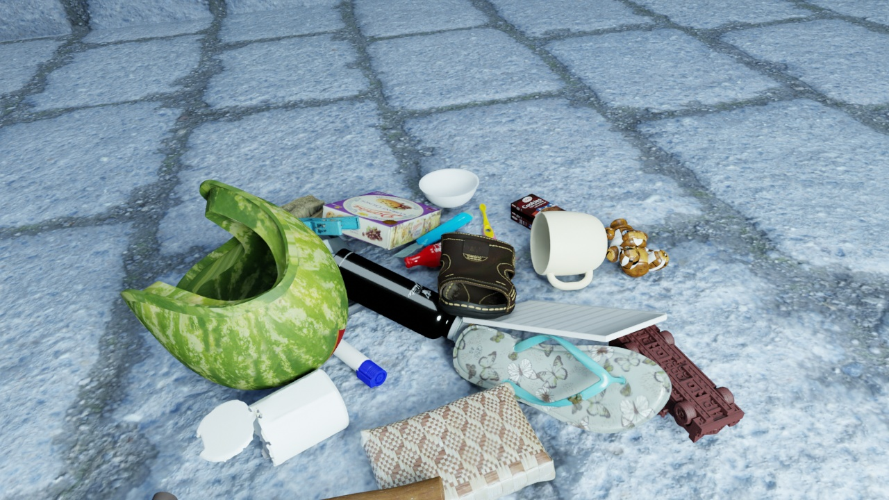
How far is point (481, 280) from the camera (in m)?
0.84
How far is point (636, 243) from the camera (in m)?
0.94
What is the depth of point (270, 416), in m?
0.67
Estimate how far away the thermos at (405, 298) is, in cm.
87.0
